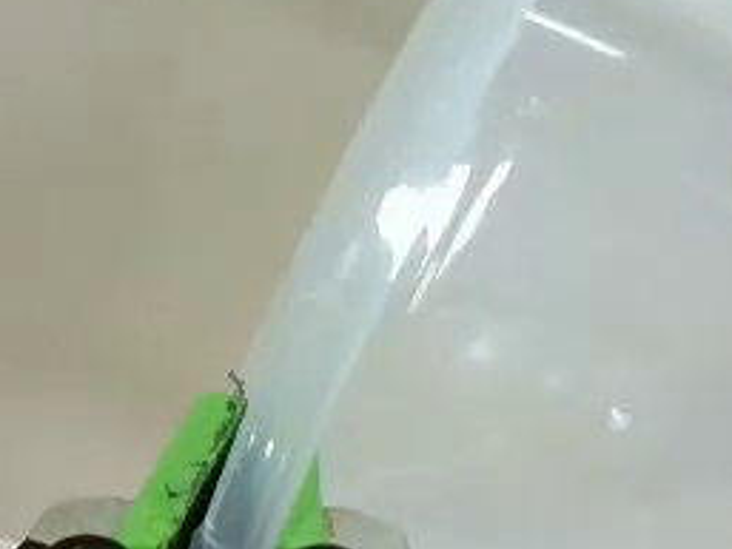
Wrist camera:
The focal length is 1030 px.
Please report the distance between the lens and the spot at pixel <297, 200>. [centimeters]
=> 38.5
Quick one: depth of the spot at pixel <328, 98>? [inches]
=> 14.8
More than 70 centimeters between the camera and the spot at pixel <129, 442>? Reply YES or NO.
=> NO
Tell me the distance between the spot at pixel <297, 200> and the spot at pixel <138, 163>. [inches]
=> 2.4
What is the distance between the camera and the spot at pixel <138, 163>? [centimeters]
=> 36.7
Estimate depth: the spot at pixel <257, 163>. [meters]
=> 0.377
